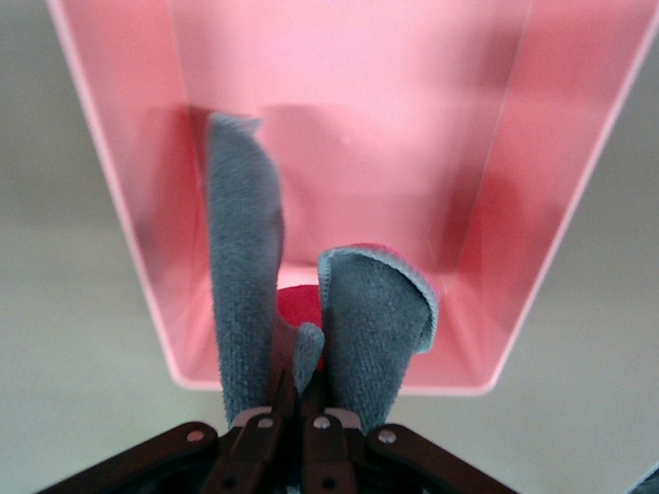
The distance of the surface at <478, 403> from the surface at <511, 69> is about three hundred ninety-one millimetres.
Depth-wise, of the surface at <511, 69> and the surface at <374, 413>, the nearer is the surface at <374, 413>.
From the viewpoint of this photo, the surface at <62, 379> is four hundred sixty millimetres away.
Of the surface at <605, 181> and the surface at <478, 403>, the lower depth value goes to the surface at <605, 181>.
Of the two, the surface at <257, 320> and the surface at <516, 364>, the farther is the surface at <516, 364>.
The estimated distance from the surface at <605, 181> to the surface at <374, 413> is two hundred eighty-six millimetres.
